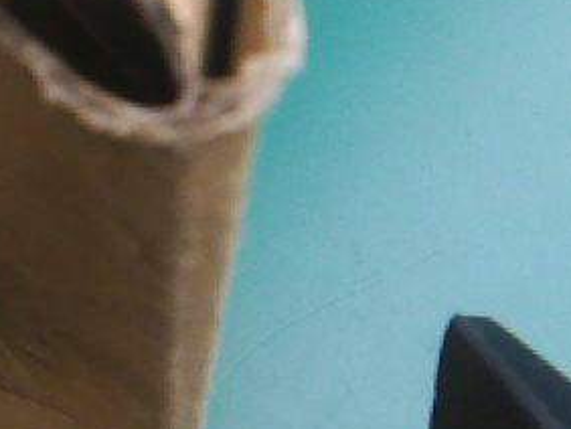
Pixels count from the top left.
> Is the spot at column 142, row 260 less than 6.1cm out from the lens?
No.
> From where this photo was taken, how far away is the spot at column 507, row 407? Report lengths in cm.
10cm or so.
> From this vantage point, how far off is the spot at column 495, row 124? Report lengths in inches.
Maybe 11in.
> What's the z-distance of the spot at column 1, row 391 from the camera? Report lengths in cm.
Roughly 13cm from the viewpoint.
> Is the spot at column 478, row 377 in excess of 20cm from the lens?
No.
